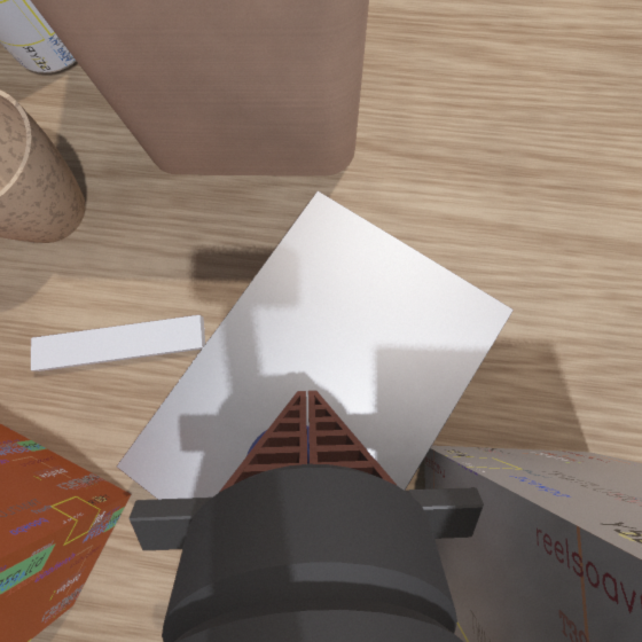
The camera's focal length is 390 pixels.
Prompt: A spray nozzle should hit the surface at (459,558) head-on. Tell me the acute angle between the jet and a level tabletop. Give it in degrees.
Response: 0 degrees

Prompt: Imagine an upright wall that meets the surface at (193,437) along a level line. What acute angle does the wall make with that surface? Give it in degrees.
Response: 90 degrees

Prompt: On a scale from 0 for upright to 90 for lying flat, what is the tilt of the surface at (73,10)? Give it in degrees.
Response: 0 degrees

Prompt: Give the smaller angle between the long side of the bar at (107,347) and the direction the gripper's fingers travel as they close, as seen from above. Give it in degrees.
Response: 6 degrees

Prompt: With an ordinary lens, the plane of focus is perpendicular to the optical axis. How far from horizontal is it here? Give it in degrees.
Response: 11 degrees

